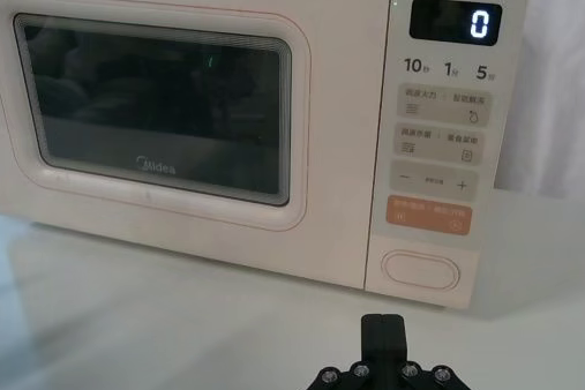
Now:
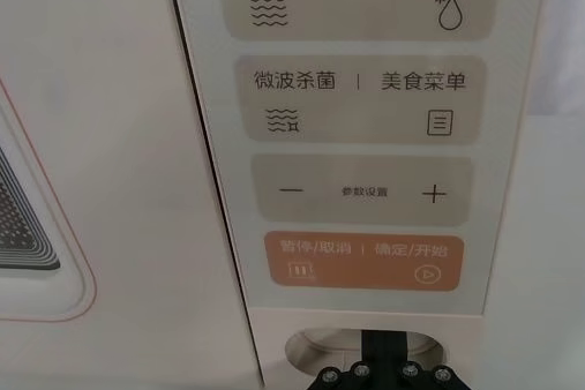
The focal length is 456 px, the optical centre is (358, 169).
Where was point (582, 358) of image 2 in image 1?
[522, 310]
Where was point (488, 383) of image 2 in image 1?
[467, 311]
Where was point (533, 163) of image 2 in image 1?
[521, 220]
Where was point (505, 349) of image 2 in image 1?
[480, 300]
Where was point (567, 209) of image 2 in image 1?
[535, 246]
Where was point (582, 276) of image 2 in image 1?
[534, 278]
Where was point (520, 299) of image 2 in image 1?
[494, 282]
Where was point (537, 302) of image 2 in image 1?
[503, 285]
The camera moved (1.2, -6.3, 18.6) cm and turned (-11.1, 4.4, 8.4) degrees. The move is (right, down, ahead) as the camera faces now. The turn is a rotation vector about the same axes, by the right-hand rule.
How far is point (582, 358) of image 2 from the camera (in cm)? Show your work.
In image 1: (522, 310)
Lens distortion: small
With the camera's turn undone = (522, 310) rotated by (11.1, -4.4, -8.4) degrees = (490, 194)
Parallax in y = 194 - 358 = -164 px
Pixels from centre = 194 - 169 = 25 px
Depth = (focal length × move down - pixels from centre × move ahead) / parallax = (456 × (-6.3) - 25 × 18.6) / (-164) = (-2872.8 - 465) / (-164) = -3337.8 / (-164) = 20.4 cm
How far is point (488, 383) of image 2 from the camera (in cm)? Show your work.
In image 1: (467, 311)
Lens distortion: small
With the camera's turn undone = (467, 311) rotated by (11.1, -4.4, -8.4) degrees = (440, 203)
Parallax in y = 203 - 383 = -180 px
Pixels from centre = 203 - 169 = 34 px
Depth = (focal length × move down - pixels from centre × move ahead) / parallax = (456 × (-6.3) - 34 × 18.6) / (-180) = (-2872.8 - 632.4) / (-180) = -3505.2 / (-180) = 19.5 cm
